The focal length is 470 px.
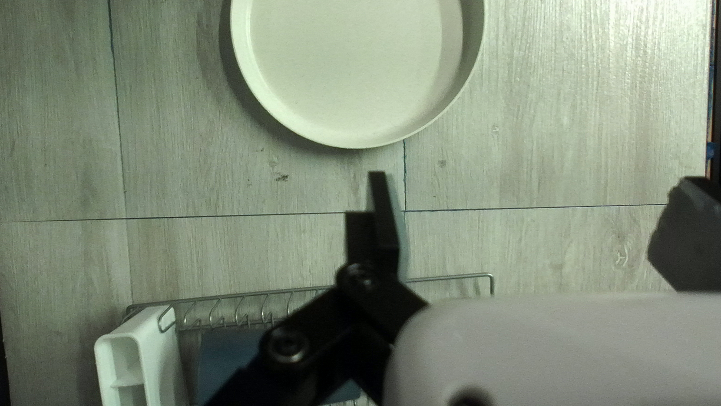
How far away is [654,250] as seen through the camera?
15.6cm

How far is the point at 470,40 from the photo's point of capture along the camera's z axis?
47.0 cm

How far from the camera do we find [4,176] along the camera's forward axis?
0.496 metres

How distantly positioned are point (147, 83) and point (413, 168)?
0.297 meters

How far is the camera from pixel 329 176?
498 mm

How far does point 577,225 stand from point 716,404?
0.471 meters

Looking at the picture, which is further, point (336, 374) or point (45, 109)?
point (45, 109)

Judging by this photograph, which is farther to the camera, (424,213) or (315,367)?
(424,213)

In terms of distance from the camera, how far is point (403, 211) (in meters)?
0.503

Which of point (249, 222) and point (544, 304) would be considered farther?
point (249, 222)

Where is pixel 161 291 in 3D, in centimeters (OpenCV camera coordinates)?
(-22.2, 9.9, 51.3)

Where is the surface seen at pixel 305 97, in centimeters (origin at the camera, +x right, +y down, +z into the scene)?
(-5.7, -10.9, 48.1)

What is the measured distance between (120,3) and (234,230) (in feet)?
0.876

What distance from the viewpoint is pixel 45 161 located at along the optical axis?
19.48 inches

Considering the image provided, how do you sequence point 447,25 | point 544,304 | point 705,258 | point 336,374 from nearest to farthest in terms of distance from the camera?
point 544,304 < point 336,374 < point 705,258 < point 447,25

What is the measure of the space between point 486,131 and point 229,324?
0.346m

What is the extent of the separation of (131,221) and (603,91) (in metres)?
0.516

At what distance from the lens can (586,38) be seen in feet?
1.575

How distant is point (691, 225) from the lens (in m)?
0.140

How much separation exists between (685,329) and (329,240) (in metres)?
0.438

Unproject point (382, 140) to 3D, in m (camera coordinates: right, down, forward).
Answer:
(0.022, -0.064, 0.479)

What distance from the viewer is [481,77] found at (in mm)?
485

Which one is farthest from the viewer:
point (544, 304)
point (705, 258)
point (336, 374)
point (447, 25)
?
point (447, 25)
